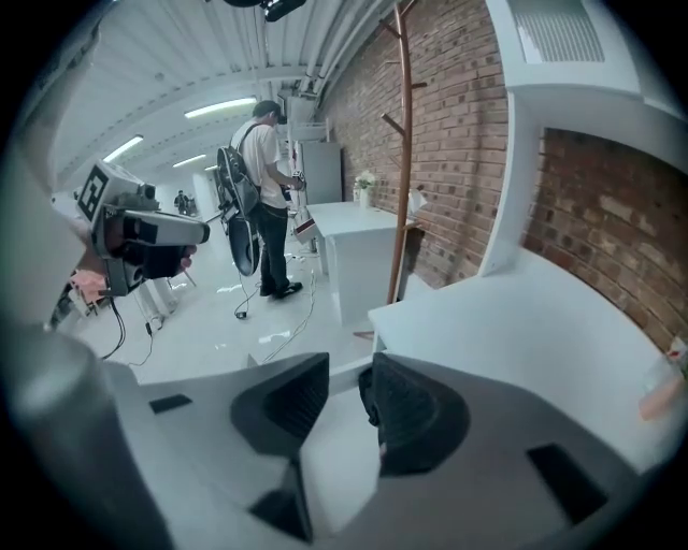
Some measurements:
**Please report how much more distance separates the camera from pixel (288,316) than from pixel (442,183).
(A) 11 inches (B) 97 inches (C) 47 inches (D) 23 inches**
D

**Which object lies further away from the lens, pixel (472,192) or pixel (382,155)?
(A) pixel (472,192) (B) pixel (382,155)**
B

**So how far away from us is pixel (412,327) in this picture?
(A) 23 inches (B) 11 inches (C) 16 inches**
B

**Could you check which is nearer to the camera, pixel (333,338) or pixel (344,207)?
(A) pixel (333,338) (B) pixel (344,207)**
A

